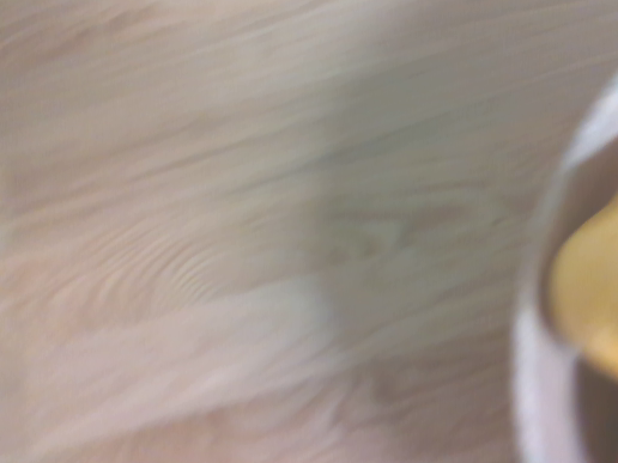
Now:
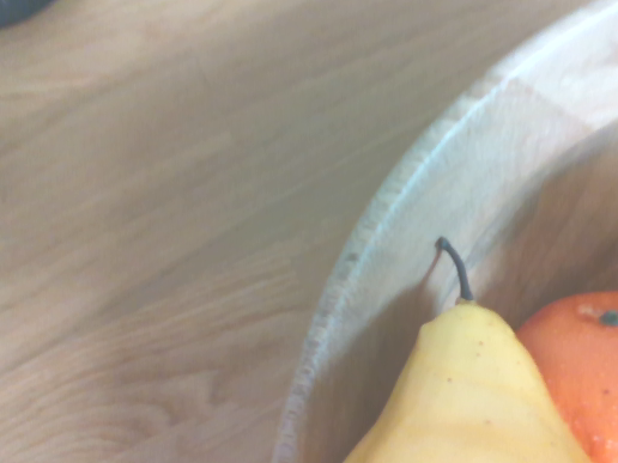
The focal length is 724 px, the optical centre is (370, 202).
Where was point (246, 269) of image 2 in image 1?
[445, 150]
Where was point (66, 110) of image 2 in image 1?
[323, 0]
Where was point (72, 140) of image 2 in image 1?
[324, 23]
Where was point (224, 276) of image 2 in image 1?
[426, 152]
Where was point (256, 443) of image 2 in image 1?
[431, 285]
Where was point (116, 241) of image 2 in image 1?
[345, 107]
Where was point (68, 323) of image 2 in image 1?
[296, 162]
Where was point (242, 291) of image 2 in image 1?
[439, 166]
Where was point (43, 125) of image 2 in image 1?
[303, 7]
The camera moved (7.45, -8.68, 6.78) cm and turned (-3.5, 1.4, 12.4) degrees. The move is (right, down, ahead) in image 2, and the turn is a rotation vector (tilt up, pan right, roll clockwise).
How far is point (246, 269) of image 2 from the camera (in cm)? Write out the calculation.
Same point in image 1: (445, 150)
Lens distortion: small
With the camera's turn undone = (445, 150) rotated by (3.5, -1.4, -12.4) degrees = (410, 93)
Parallax in y = 93 - 269 = -176 px
Pixels from centre = 93 - 202 = -109 px
Depth = (focal length · move down - pixels from centre · move ahead) / parallax = (724 · (-8.68) - (-109) · 6.78) / (-176) = (-6284.32 - (-739.02)) / (-176) = -5545.3 / (-176) = 31.5 cm
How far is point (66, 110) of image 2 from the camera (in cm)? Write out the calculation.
Same point in image 1: (323, 0)
Lens distortion: small
With the camera's turn undone = (323, 0) rotated by (3.5, -1.4, -12.4) degrees = (256, -32)
Parallax in x = 256 - 66 = 190 px
Pixels from centre = 256 - 370 = -114 px
Depth = (focal length · move right - pixels from centre · move ahead) / parallax = (724 · 7.45 - (-114) · 6.78) / 190 = (5393.8 - (-772.92)) / 190 = 6166.72 / 190 = 32.5 cm
